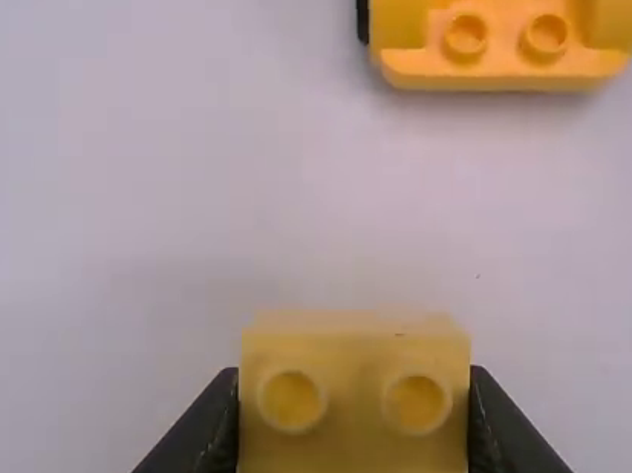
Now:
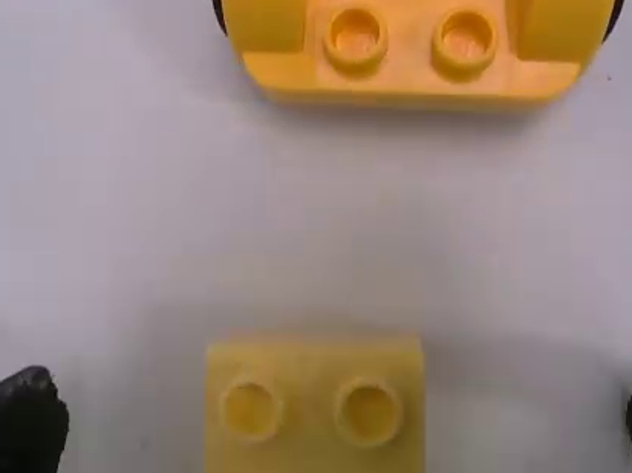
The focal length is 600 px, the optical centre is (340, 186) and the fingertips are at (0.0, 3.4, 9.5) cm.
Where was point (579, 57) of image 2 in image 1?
[629, 46]
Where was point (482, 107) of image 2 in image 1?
[557, 85]
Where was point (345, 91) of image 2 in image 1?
[457, 75]
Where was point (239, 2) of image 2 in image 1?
[383, 11]
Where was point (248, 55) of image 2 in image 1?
[385, 51]
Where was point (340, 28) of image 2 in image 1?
[454, 29]
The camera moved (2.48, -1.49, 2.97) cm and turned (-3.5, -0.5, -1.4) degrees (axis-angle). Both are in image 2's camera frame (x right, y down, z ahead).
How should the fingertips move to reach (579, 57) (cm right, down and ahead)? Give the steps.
Same point in image 1: (629, 46)
Lens distortion: small
Corrected for the turn = (629, 46) rotated by (3.5, 0.5, 1.4) degrees = (644, 13)
Parallax in x = 644 − 579 = 65 px
Pixels from centre = 644 − 340 = 304 px
Depth = (focal length × move right − pixels from centre × move ahead) ÷ parallax = (600 × 2.48 − 304 × 2.97) ÷ 65 = (1488 − 902.88) ÷ 65 = 585.12 ÷ 65 = 9.0 cm
Right of the camera = (x − centre x) × depth ÷ focal length = (579 − 340) × 9.0 ÷ 600 = 3.6 cm
Down from the camera = (y − centre y) × depth ÷ focal length = (57 − 186) × 9.0 ÷ 600 = -1.9 cm
Offset = (right, down, depth) − fingertips = (3.6, -1.9, 9.0) − (0.0, 3.4, 9.5) = (3.6, -5.3, -0.5) cm
Between the fingers? no
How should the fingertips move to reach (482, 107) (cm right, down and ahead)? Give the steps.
Same point in image 1: (557, 85)
Lens distortion: small
Corrected for the turn = (557, 85) rotated by (3.5, 0.5, 1.4) degrees = (568, 52)
Parallax in x = 568 − 482 = 86 px
Pixels from centre = 568 − 340 = 228 px
Depth = (focal length × move right − pixels from centre × move ahead) ÷ parallax = (600 × 2.48 − 228 × 2.97) ÷ 86 = (1488 − 677.16) ÷ 86 = 810.84 ÷ 86 = 9.4 cm
Right of the camera = (x − centre x) × depth ÷ focal length = (482 − 340) × 9.4 ÷ 600 = 2.2 cm
Down from the camera = (y − centre y) × depth ÷ focal length = (107 − 186) × 9.4 ÷ 600 = -1.2 cm
Offset = (right, down, depth) − fingertips = (2.2, -1.2, 9.4) − (0.0, 3.4, 9.5) = (2.2, -4.6, -0.1) cm
Between the fingers? no
